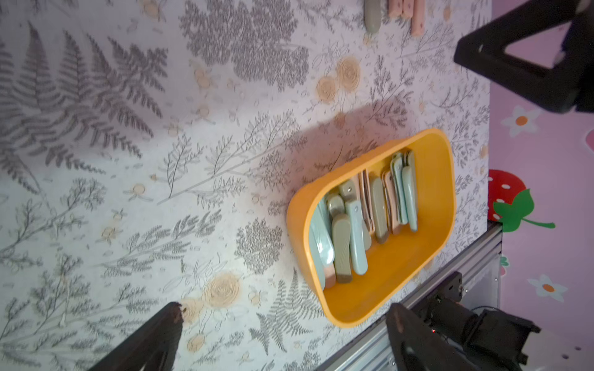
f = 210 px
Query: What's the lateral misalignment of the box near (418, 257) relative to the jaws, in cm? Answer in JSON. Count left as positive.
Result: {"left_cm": -18.2}
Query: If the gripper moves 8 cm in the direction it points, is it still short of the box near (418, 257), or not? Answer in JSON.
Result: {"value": true}
